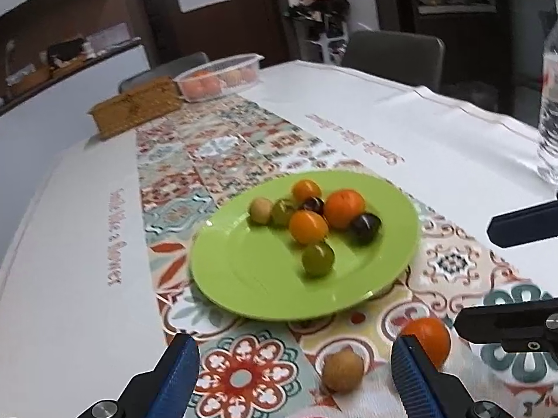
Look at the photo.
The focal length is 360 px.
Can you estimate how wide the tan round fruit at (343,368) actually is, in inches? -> Maybe 1.1 in.
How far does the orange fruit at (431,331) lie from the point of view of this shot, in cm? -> Somewhere near 20.7 cm.
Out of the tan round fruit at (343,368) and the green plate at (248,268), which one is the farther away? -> The green plate, it's more distant.
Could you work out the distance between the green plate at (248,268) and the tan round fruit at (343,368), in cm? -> Best guess: 14.9 cm.
